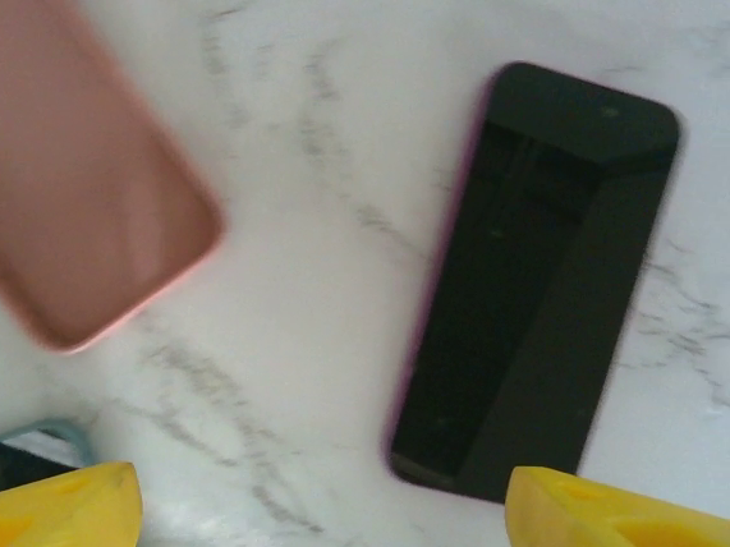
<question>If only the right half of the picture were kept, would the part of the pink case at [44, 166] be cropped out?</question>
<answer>Yes.</answer>
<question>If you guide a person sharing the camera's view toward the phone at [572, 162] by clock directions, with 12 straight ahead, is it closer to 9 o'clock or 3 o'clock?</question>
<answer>3 o'clock.</answer>
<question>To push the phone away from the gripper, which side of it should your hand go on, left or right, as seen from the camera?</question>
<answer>Left.</answer>
